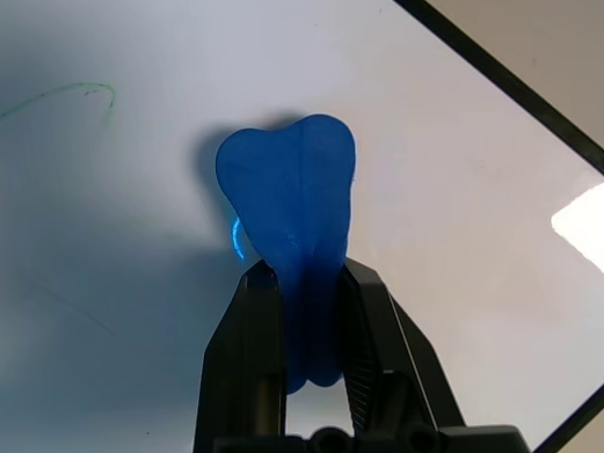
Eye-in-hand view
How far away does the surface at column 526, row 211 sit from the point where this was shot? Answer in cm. Looks like 15.3 centimeters.
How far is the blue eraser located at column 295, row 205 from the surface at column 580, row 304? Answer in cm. The distance is about 11.0 centimeters.
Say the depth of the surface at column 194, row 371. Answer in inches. 6.6 inches from the camera.
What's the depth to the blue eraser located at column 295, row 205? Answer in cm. Close to 12.1 centimeters.
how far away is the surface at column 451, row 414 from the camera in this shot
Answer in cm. Depth: 7.8 centimeters.
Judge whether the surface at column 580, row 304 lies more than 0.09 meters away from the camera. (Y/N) Y.
